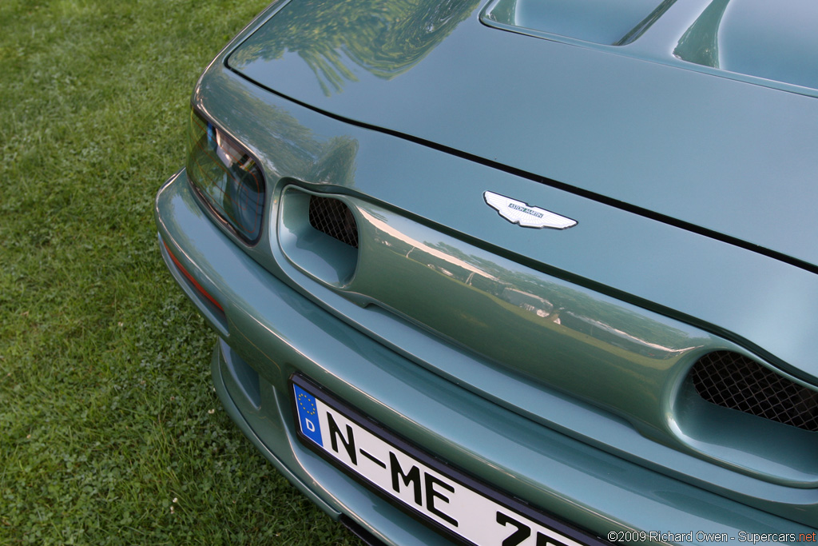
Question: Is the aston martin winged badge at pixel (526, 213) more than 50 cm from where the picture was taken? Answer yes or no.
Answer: Yes.

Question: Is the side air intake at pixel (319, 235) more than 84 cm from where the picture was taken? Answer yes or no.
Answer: Yes.

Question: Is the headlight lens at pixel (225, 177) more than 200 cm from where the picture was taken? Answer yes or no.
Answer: No.

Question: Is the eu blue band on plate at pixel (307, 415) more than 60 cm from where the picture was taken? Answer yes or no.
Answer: Yes.

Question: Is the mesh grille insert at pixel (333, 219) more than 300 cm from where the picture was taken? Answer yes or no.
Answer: No.

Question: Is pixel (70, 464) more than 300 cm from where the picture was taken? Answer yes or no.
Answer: No.

